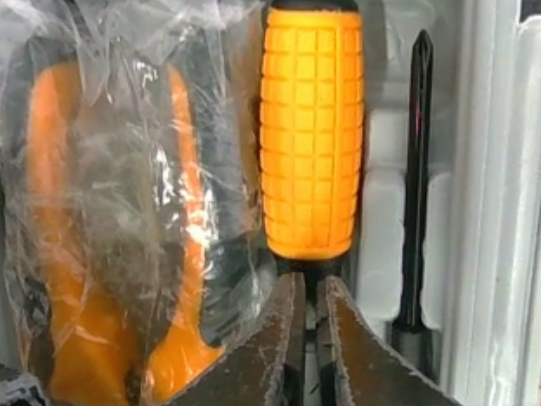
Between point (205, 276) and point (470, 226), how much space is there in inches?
2.31

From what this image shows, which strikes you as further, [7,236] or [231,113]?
[7,236]

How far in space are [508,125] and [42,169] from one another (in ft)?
0.33

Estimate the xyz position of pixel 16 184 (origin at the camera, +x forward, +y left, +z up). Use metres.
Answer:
(0.156, 0.057, 0.004)

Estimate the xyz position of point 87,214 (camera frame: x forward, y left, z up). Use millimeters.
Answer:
(154, 40, -3)

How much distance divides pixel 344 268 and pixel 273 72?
48 mm

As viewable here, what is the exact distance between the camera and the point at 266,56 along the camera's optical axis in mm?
136

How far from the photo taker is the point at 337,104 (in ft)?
0.44

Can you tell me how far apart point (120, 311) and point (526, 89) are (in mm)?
102

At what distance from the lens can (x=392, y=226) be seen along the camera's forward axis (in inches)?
5.88

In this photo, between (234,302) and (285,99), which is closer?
(285,99)

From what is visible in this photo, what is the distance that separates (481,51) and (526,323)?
0.06 metres

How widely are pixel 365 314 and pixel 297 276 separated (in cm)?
2.2

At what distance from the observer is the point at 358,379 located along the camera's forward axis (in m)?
0.09

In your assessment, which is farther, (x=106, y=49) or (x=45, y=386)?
(x=45, y=386)

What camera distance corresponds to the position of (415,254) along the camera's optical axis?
0.485 ft

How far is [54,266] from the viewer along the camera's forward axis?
16.0 centimetres

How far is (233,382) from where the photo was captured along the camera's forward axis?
9.0cm

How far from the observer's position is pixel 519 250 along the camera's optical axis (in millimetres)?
137

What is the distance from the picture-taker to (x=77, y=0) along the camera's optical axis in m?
0.14

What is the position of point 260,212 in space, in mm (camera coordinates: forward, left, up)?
(150, 2, -2)
